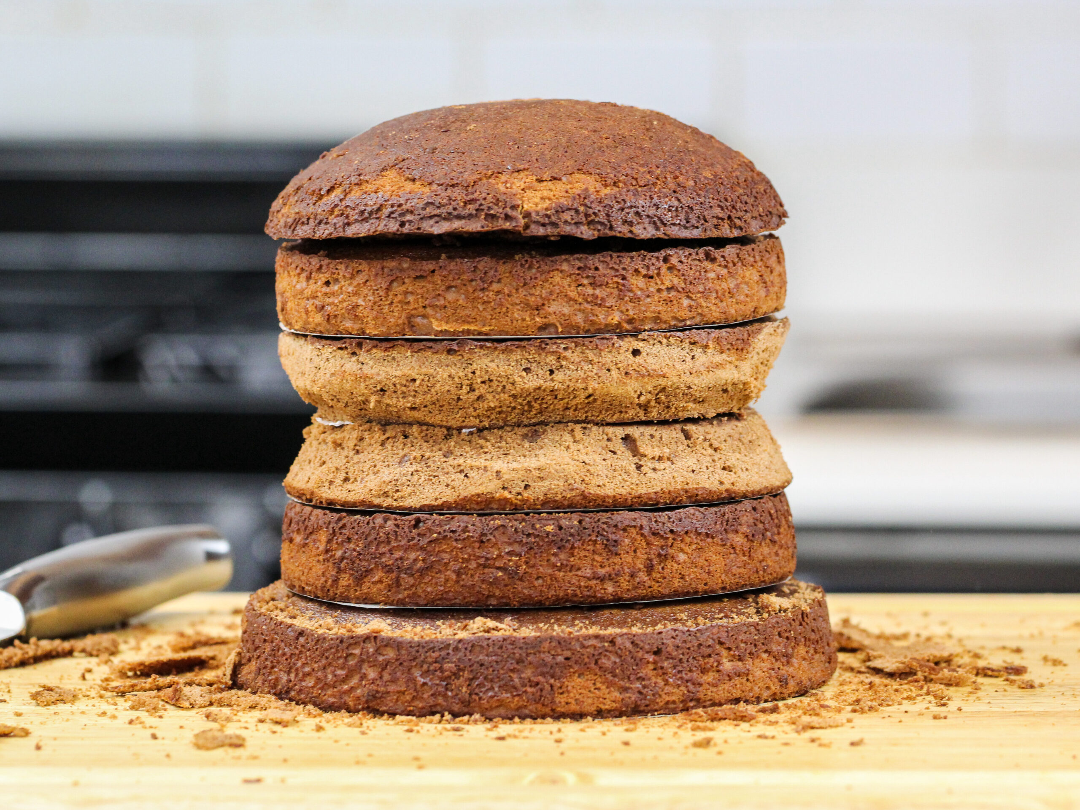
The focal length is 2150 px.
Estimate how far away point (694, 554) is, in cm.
65.1
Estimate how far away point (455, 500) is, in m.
0.642
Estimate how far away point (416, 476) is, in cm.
64.8
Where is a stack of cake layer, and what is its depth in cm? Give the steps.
Position in the image: (533, 425)
Opposite edges: (521, 105), (546, 714)
Size in pixels = √((546 - 521)² + (714 - 105)²) = 610 px
True size ≈ 18.3 cm
Distance from the camera = focal length × true size / size in pixels = 2150 × 18.3 / 610 = 64.5 cm
